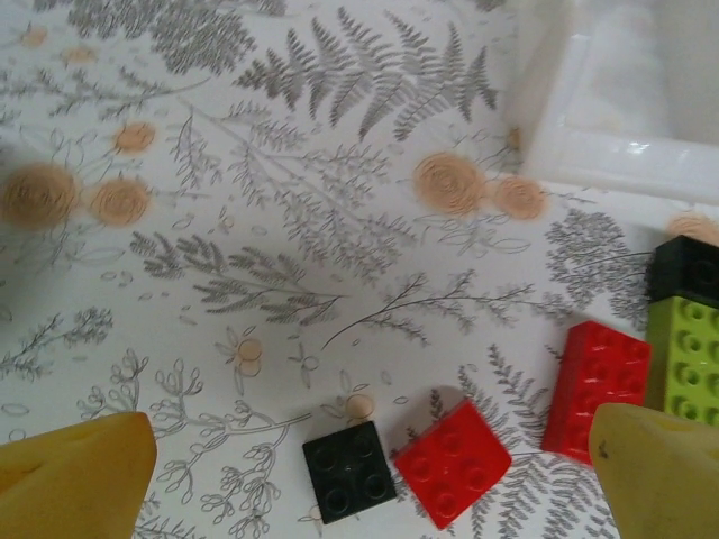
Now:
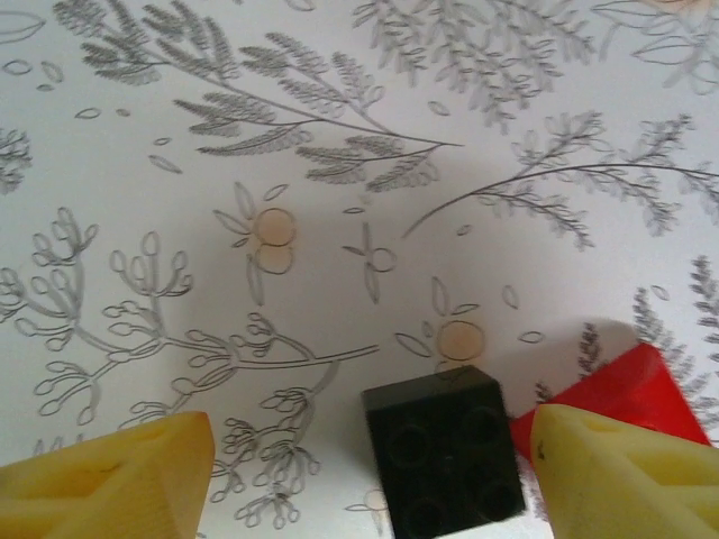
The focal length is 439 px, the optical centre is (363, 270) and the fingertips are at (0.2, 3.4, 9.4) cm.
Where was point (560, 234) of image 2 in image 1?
[411, 339]
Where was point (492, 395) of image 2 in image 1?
[369, 428]
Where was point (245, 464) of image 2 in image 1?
[234, 496]
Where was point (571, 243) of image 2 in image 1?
[417, 343]
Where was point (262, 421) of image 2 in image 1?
[244, 466]
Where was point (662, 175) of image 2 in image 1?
[463, 302]
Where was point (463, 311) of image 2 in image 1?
[359, 388]
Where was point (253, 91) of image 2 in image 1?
[235, 277]
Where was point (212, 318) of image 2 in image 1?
[214, 405]
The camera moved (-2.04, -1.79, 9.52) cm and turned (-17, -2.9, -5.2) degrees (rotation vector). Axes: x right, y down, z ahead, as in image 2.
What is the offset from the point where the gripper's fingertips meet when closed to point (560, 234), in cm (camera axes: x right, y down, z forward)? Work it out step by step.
Same point in image 1: (411, 339)
Lens distortion: small
Corrected for the turn = (411, 339) rotated by (17, 2.9, 5.2) degrees = (433, 213)
Parallax in x = 433 − 560 = -127 px
Pixels from centre = 433 − 363 = 70 px
Depth = (focal length × move right − pixels from centre × move ahead) / parallax = (439 × (-2.04) − 70 × 9.52) / (-127) = (-895.56 − 666.4) / (-127) = -1561.96 / (-127) = 12.3 cm
Right of the camera = (x − centre x) × depth / focal length = (560 − 363) × 12.3 / 439 = 5.5 cm
Down from the camera = (y − centre y) × depth / focal length = (234 − 270) × 12.3 / 439 = -1.0 cm
Offset = (right, down, depth) − fingertips = (5.5, -1.0, 12.3) − (0.2, 3.4, 9.4) = (5.3, -4.4, 2.9) cm
Between the fingers? no
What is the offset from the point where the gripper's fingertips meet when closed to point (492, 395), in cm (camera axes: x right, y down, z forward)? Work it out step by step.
Same point in image 1: (369, 428)
Lens distortion: small
Corrected for the turn = (369, 428) rotated by (17, 2.9, 5.2) degrees = (383, 293)
Parallax in x = 383 − 492 = -109 px
Pixels from centre = 383 − 363 = 20 px
Depth = (focal length × move right − pixels from centre × move ahead) / parallax = (439 × (-2.04) − 20 × 9.52) / (-109) = (-895.56 − 190.4) / (-109) = -1085.96 / (-109) = 10.0 cm
Right of the camera = (x − centre x) × depth / focal length = (492 − 363) × 10.0 / 439 = 2.9 cm
Down from the camera = (y − centre y) × depth / focal length = (395 − 270) × 10.0 / 439 = 2.8 cm
Offset = (right, down, depth) − fingertips = (2.9, 2.8, 10.0) − (0.2, 3.4, 9.4) = (2.7, -0.6, 0.6) cm
Between the fingers? maybe
